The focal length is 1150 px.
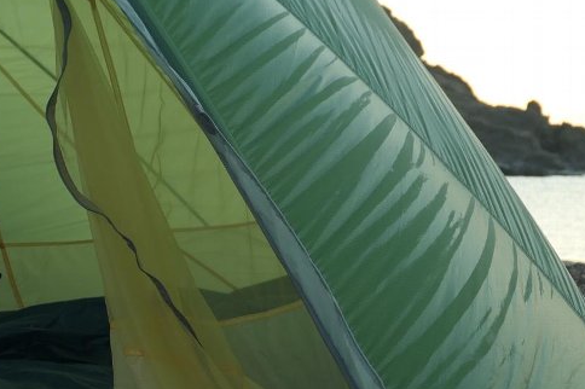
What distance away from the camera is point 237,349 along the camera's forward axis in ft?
9.29

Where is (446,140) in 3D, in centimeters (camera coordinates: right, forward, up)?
(35, 266, 12)

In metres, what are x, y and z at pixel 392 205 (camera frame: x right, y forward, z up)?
(0.19, 2.27, -0.02)

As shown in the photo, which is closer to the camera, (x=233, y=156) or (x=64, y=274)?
(x=233, y=156)

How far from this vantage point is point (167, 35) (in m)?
2.15

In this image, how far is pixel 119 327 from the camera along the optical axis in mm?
2552

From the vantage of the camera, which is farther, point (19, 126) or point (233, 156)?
point (19, 126)

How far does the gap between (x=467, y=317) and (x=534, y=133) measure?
27924mm

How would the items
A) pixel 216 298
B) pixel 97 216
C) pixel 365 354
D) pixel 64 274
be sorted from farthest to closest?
pixel 64 274 → pixel 216 298 → pixel 97 216 → pixel 365 354

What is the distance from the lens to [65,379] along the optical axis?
3.07 meters

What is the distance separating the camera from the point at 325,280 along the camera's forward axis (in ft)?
6.77

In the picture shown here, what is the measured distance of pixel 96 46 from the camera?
9.50 ft

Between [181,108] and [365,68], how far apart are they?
2.36ft

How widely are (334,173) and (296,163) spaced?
0.08 m

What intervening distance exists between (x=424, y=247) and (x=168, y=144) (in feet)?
3.48

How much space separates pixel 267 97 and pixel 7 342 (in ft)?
5.05

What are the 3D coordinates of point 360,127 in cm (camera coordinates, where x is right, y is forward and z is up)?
(14, 233, 13)

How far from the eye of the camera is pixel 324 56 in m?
2.39

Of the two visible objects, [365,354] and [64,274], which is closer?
[365,354]

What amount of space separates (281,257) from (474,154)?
913 millimetres

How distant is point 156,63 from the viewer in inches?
84.7

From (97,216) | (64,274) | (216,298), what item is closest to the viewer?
(97,216)

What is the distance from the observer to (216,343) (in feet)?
8.36
